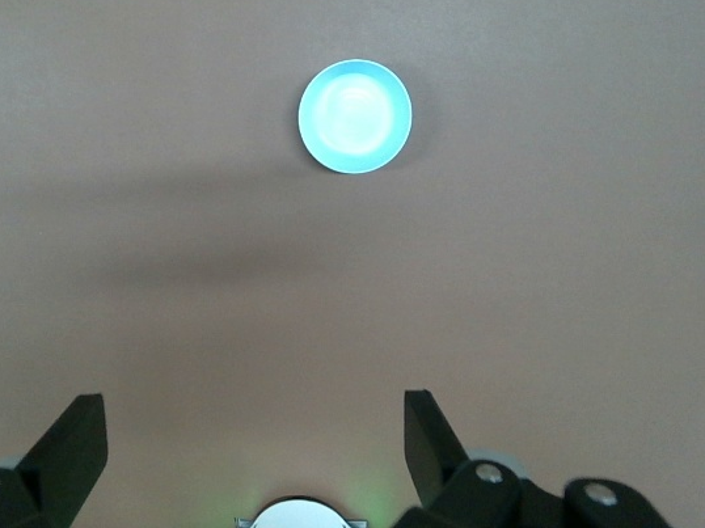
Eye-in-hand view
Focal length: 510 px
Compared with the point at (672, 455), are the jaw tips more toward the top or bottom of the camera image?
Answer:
Top
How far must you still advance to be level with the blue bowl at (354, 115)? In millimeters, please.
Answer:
421 millimeters
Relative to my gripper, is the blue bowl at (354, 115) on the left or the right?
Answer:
Right
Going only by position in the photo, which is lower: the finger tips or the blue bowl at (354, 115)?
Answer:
The finger tips
